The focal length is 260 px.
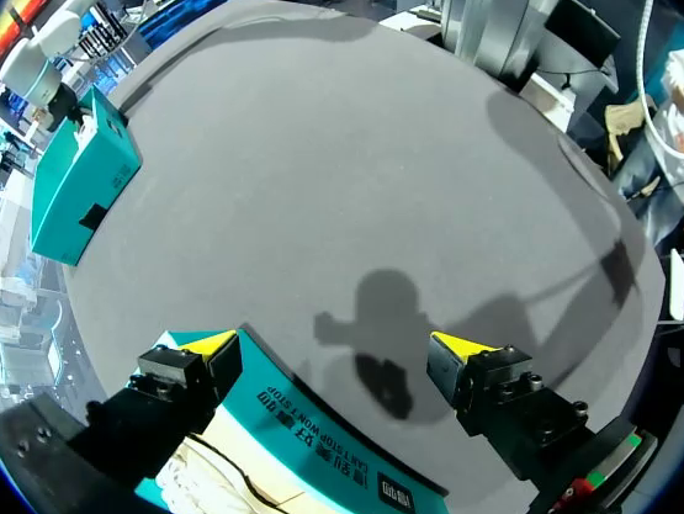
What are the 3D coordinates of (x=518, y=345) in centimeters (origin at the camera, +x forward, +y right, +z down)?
(26.6, 22.5, 11.8)

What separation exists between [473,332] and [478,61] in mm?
799

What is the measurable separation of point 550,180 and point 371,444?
46.3cm

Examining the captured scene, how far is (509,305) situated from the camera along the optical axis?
27.9 centimetres

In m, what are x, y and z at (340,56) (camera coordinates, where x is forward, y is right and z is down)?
(0.397, -0.004, -0.389)

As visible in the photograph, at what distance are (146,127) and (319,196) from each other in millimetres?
481

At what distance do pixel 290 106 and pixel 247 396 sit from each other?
411mm

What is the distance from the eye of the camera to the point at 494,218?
30.5cm

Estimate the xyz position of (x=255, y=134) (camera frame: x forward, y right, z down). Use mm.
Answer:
(368, -139, -193)

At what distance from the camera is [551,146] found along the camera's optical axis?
31.9 centimetres

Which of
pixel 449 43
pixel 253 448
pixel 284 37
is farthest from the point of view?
pixel 449 43

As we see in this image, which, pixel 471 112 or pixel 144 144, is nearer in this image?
pixel 471 112

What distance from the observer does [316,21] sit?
0.44m

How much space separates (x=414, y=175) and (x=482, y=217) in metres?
0.11

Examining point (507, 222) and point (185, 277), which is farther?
point (185, 277)

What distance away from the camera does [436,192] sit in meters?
0.32

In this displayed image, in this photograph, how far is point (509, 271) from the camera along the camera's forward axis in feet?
0.94

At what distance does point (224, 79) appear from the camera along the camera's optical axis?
0.42m

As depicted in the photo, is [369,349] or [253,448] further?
[369,349]

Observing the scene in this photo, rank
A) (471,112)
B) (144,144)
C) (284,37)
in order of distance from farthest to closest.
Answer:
(284,37) → (144,144) → (471,112)

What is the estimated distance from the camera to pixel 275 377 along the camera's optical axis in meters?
0.26

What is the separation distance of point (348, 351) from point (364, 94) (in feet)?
1.26

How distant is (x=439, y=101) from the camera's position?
353mm
